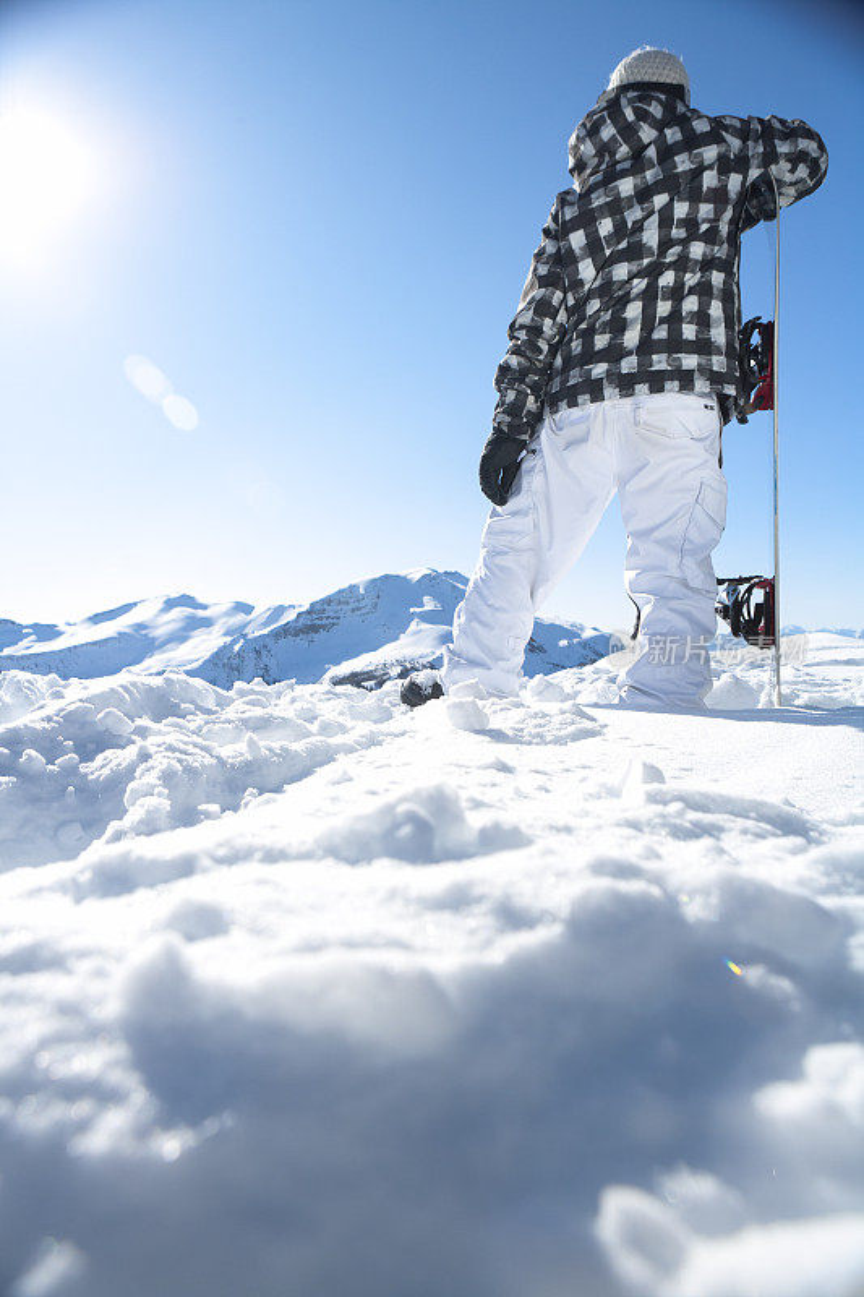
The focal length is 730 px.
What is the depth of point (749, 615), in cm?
233.2
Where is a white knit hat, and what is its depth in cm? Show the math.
Position in the image: (650, 70)
Edges: (616, 68), (686, 72)
Size in pixels = √((686 − 616)² + (72 − 68)²) = 70 px
True size ≈ 18.6 cm
Depth = focal length × true size ÷ size in pixels = 730 × 18.6 ÷ 70 = 194.0 cm
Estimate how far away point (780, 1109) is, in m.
0.62
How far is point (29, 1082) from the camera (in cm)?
63.9
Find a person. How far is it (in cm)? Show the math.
Position in the image: (626, 380)
Edges: (514, 691), (684, 68)
Size in pixels = √((684 − 514)² + (691 − 68)²) = 646 px
True size ≈ 171.5 cm
Depth = focal length × true size ÷ size in pixels = 730 × 171.5 ÷ 646 = 193.8 cm
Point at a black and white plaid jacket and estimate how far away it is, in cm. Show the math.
Position in the image: (647, 255)
Edges: (527, 436), (738, 119)
Size in pixels = √((738 − 527)² + (436 − 119)²) = 381 px
True size ≈ 100.7 cm
Depth = focal length × true size ÷ size in pixels = 730 × 100.7 ÷ 381 = 192.9 cm
